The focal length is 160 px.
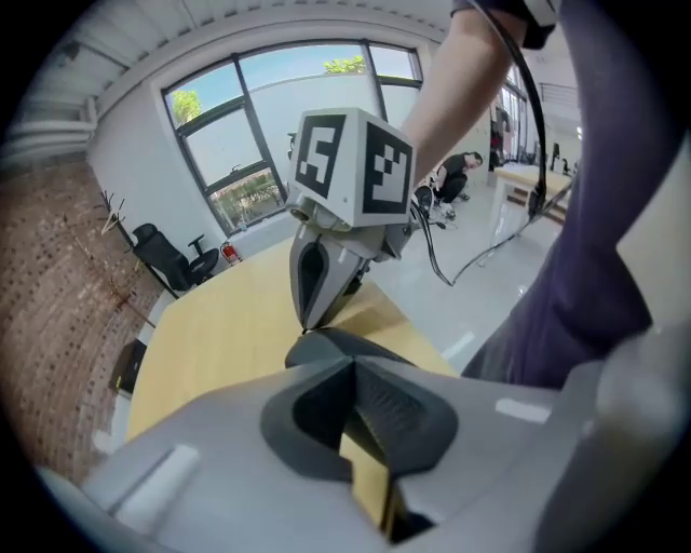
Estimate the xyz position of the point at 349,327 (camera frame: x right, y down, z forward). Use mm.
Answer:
(-1, 64, 193)

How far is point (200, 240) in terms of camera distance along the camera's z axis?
142.7cm

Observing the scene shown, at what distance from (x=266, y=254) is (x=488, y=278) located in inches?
56.36

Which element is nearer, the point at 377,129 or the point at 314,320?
the point at 377,129

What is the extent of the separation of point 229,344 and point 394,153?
308 mm

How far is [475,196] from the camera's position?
2.037 m

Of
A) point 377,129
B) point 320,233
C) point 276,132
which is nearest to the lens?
point 377,129

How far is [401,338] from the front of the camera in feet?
0.549

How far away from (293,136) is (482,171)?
3.063 meters

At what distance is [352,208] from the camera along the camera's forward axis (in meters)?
0.082

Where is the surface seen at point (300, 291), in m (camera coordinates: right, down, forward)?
(-0.052, 0.017, 0.169)

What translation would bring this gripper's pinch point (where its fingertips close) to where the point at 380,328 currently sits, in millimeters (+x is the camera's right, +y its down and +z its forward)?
(28, 9, 72)

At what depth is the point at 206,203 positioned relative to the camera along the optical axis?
1.453 metres

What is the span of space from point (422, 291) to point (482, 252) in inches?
29.41

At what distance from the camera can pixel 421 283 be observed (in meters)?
1.148

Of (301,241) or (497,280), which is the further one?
(497,280)

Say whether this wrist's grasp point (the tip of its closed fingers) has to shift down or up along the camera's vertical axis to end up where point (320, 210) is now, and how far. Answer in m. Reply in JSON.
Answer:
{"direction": "up", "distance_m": 0.105}

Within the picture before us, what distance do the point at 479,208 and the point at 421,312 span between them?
6.083ft

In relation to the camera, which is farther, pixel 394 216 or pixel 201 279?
pixel 201 279

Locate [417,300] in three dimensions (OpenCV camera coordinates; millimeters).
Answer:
(460, 173, 1057)

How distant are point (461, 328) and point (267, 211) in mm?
2335

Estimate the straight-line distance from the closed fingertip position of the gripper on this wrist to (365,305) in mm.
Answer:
104

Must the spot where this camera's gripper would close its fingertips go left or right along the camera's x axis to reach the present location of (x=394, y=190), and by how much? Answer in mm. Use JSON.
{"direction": "right", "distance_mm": 21}

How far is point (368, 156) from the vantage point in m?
0.075

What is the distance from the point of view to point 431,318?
0.948 metres

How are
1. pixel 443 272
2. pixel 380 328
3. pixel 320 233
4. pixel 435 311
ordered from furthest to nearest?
pixel 443 272 > pixel 435 311 > pixel 380 328 > pixel 320 233

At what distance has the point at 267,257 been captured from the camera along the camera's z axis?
15.06 inches
